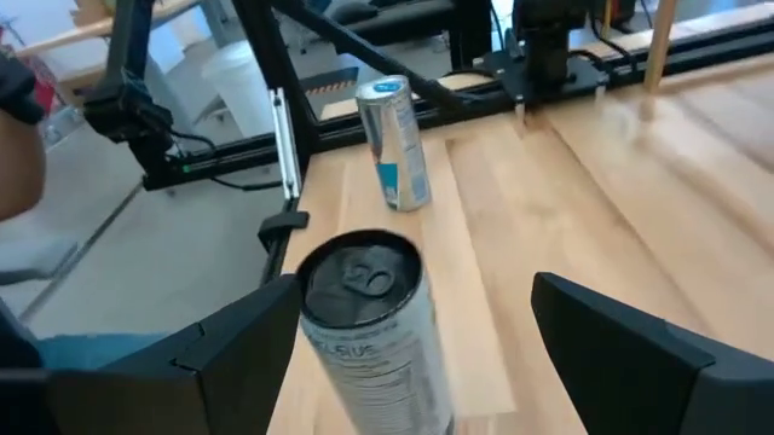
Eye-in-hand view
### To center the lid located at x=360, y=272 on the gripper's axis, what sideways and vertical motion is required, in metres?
The gripper should go 0.020 m left and 0.020 m down.

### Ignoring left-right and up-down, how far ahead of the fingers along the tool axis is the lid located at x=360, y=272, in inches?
The lid located at x=360, y=272: 1.8 in.

